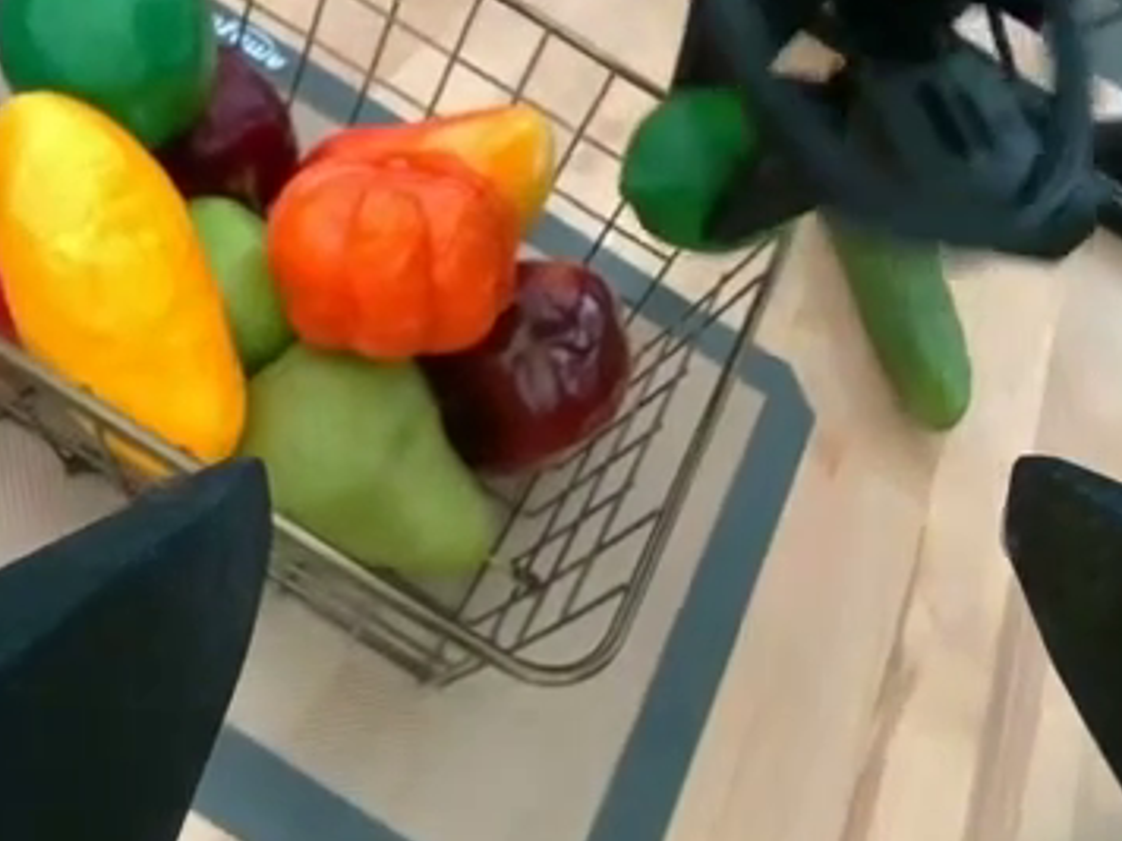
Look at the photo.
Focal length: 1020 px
### Relative to where the green fruit at (105, 20) is, is the cucumber closer to the lens or farther from it?
farther

### Does the yellow mango lie farther from the camera than the cucumber, or closer to it?
closer

### Looking at the picture, would you say the cucumber is left or right of the green fruit at (105, 20)?
right

### Does the yellow mango span more than 8 centimeters in width? Answer yes or no.
no

